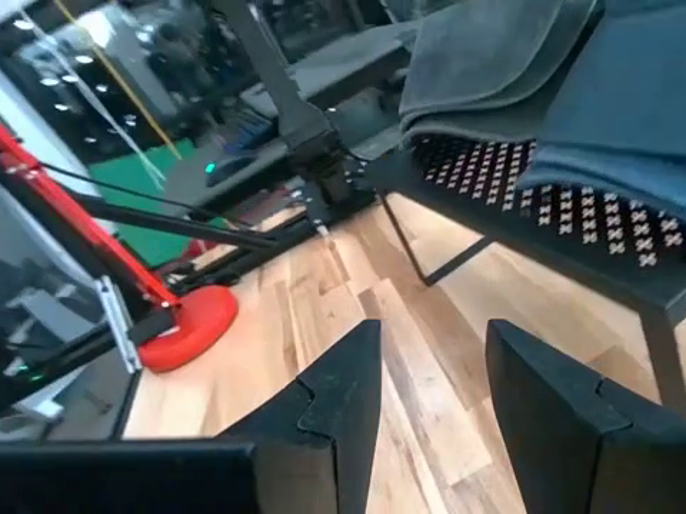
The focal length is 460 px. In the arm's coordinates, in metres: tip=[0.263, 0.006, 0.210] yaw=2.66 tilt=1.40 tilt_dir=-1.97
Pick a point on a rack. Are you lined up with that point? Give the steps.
Rack: at (573, 214)
Spot straight below the gripper: below the image
Gap right in the image ≈ 0.059 m
Gap up in the image ≈ 0.136 m
Image right, in the arm's axes = (cos(yaw), sin(yaw)) = (cos(2.66), sin(2.66)) = (-0.886, 0.463)
Image up, in the arm's axes = (-sin(yaw), cos(yaw)) = (-0.463, -0.886)
Move = gap right · image right + gap up · image up = 0.059 · (-0.886, 0.463) + 0.136 · (-0.463, -0.886) = (-0.115, -0.093) m
New position = tip + move = (0.263, 0.006) + (-0.115, -0.093) = (0.148, -0.087) m
Distance to move = √((-0.115)² + (-0.093)²) = 0.148 m
Lined up (within 0.02 m)? 0.148 ≥ 0.02, so no
